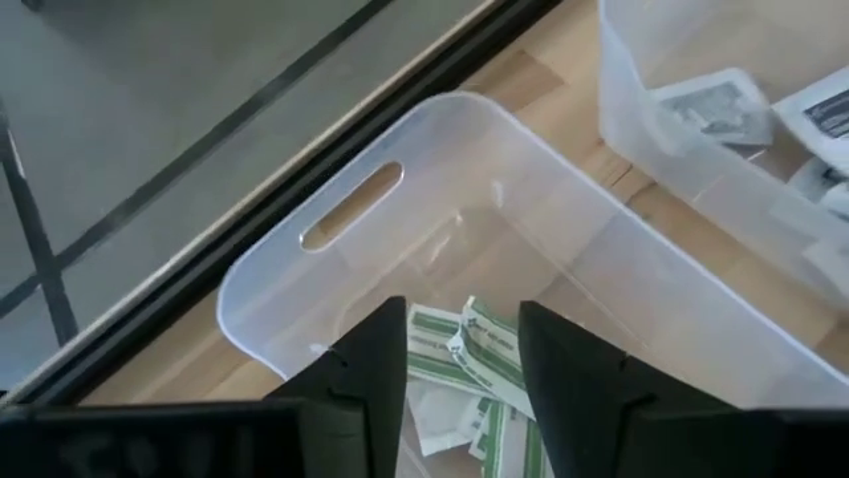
Is the green-striped strip at (438, 325) still farther away than 0.2 m along the line the tool tip is pointing? True or false?
=> false
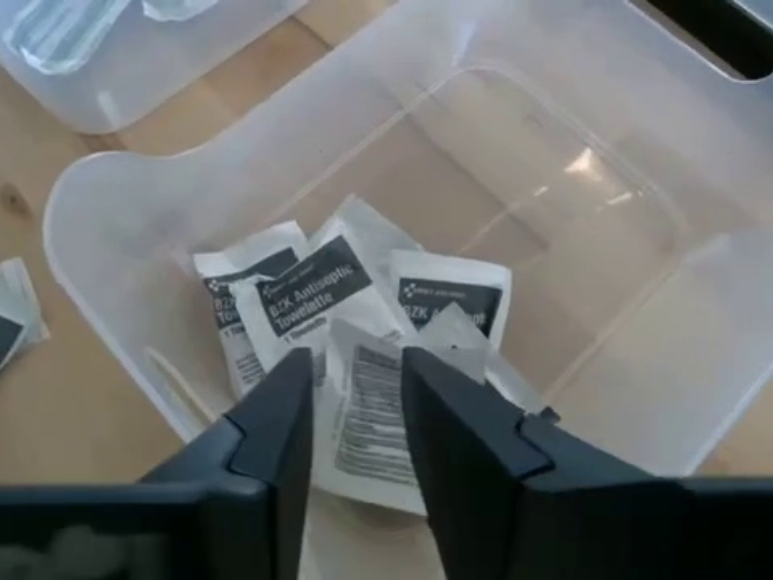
Is the white printed packet at (363, 469) still farther away than 0.02 m along the line the tool tip is pointing? True or false?
=> true
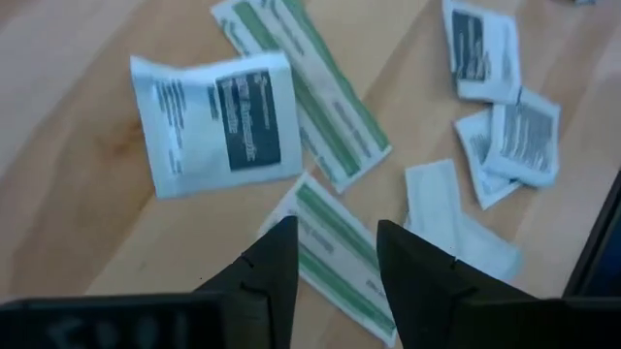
Is the green-striped strip at (313, 111) still farther away than 0.02 m along the line the tool tip is pointing? True or false?
=> true
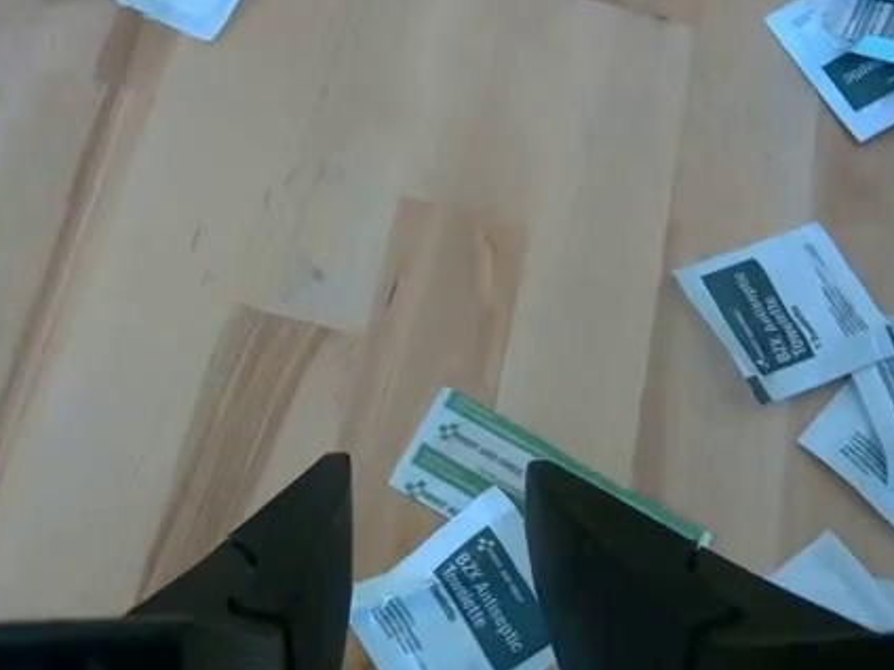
Is the green-striped strip at (467, 405) still farther away than 0.18 m along the line the tool tip is pointing? True or false?
=> false
